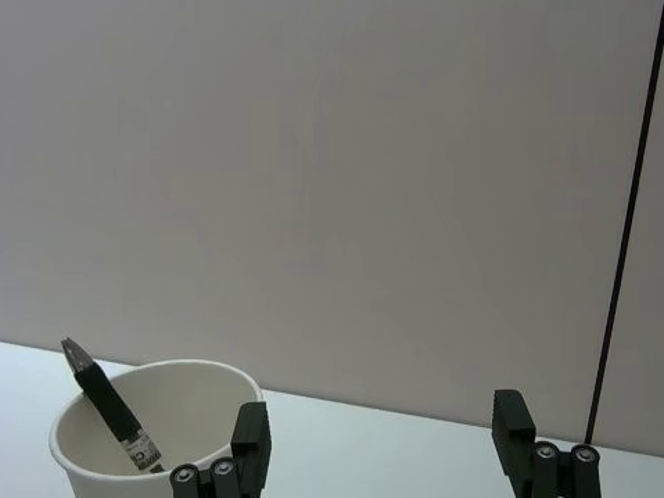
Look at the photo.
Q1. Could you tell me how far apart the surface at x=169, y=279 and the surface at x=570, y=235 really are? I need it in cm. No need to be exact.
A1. about 31 cm

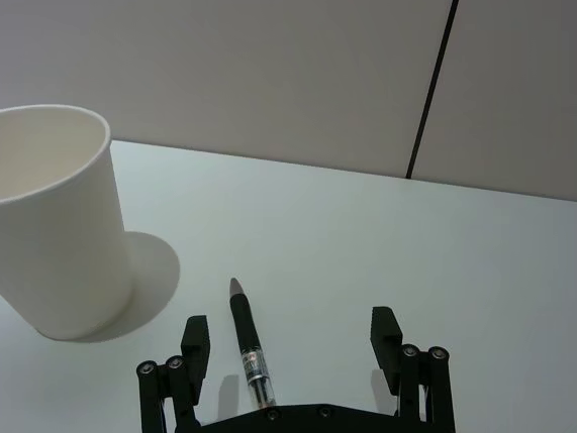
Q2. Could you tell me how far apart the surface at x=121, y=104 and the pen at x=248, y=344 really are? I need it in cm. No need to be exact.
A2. about 27 cm

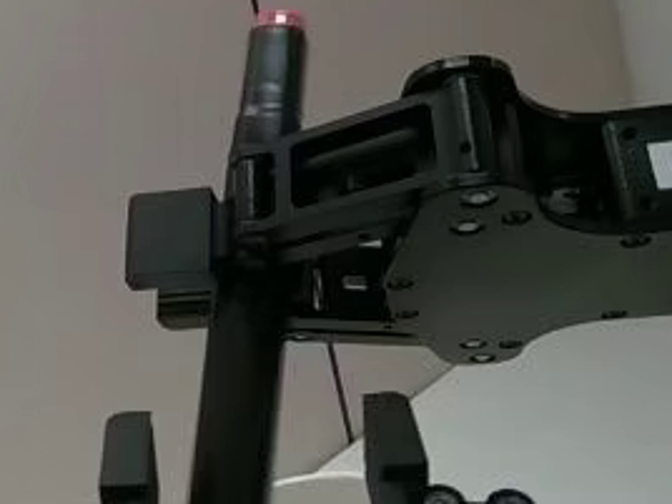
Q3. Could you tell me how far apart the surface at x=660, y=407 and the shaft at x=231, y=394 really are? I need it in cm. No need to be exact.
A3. about 44 cm

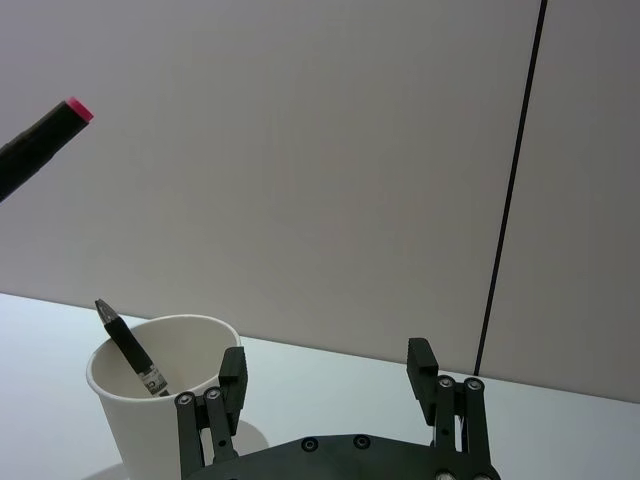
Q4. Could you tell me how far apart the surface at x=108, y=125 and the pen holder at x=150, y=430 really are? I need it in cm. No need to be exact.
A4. about 32 cm

